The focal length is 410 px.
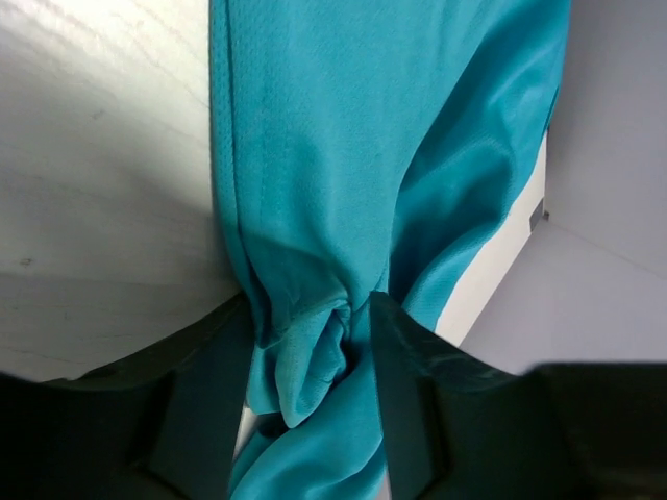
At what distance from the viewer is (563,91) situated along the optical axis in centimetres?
37.7

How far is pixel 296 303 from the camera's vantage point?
143 millimetres

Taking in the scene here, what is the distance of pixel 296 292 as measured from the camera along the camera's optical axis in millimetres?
142

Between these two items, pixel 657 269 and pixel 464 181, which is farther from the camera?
pixel 657 269

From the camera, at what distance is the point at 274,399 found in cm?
18.3

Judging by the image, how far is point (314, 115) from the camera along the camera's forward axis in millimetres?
113

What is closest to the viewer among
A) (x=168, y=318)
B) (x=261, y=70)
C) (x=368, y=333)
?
(x=261, y=70)

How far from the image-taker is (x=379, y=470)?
0.22m

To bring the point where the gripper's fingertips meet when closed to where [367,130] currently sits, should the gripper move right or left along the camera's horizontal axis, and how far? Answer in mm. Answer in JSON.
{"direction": "right", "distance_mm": 19}

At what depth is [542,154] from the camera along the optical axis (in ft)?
1.35

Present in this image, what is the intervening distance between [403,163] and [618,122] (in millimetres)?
324

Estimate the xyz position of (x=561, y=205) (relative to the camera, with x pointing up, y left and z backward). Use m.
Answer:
(0.074, -0.361, -0.622)

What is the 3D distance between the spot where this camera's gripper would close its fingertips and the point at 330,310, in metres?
0.01

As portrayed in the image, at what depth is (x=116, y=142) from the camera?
0.279 ft

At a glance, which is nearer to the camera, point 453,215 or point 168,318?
point 168,318

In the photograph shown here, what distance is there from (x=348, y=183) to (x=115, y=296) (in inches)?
3.04

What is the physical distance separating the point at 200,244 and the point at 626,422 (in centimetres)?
10.6

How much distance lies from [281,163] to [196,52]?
0.04 metres

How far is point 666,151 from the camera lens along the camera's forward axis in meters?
0.36

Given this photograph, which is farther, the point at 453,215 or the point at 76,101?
the point at 453,215

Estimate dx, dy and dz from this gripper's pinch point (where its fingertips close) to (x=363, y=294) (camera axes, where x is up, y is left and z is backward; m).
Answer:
(0.001, -0.020, -0.011)

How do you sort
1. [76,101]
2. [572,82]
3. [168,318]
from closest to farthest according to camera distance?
[76,101], [168,318], [572,82]

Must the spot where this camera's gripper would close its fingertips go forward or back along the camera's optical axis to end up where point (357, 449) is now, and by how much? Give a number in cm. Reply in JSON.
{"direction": "forward", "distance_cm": 4.3}

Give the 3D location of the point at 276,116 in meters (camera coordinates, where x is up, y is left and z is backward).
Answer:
(0.036, 0.013, -0.106)

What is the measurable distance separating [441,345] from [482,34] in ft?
0.46

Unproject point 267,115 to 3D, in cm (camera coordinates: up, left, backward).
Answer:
(3.6, 1.5, -10.5)

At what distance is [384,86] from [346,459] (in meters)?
0.17
